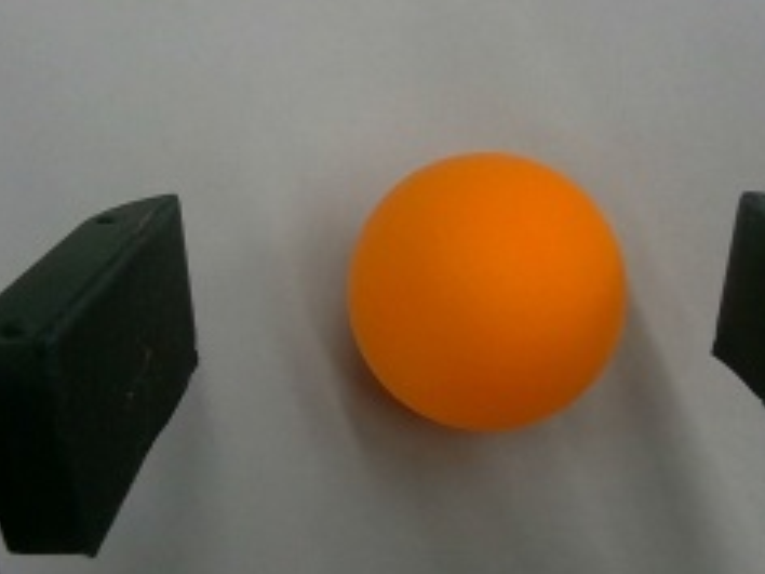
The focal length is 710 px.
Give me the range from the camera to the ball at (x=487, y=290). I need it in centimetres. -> 9.1 cm
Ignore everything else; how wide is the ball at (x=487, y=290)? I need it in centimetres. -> 3.9 cm
